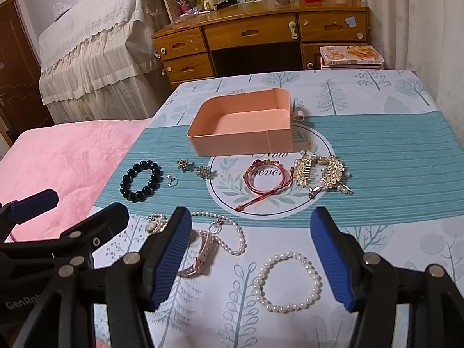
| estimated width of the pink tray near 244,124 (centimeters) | 18.7 |
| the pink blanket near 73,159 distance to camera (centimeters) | 78.0 |
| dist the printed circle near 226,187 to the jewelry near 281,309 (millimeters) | 199 |
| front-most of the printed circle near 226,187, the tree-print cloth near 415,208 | tree-print cloth |
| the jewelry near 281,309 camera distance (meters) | 0.215 |
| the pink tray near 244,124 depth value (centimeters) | 46.1 |
